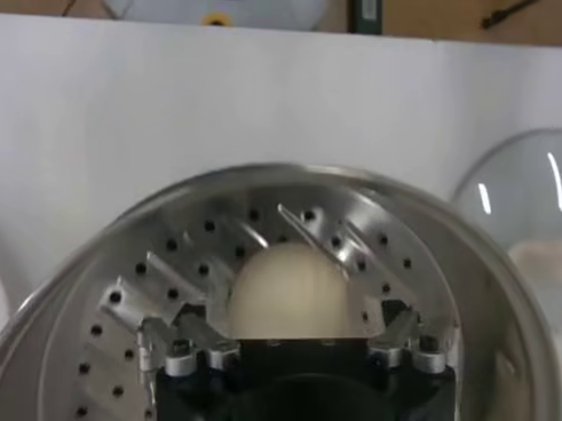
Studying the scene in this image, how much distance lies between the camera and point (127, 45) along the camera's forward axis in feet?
1.093

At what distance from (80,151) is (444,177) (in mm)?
362

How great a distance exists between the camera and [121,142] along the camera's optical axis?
1.111 feet

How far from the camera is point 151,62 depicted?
33.8cm

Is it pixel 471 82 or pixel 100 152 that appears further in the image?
pixel 471 82

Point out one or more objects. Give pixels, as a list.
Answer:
- baozi [289,294]

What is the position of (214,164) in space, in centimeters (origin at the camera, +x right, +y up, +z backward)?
(-6.3, 4.4, -35.7)

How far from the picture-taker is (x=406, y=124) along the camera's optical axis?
39.4 centimetres

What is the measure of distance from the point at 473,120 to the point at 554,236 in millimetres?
175

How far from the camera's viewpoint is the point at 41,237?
13.08 inches

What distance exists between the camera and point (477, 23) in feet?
3.460

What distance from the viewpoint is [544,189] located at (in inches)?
17.12

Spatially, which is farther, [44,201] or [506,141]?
[506,141]

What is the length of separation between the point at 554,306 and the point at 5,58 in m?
0.631

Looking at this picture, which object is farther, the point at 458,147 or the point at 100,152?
the point at 458,147

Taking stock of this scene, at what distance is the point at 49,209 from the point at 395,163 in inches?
13.20

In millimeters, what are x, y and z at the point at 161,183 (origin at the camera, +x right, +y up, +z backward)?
(-111, 25, -351)

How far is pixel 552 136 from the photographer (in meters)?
0.430
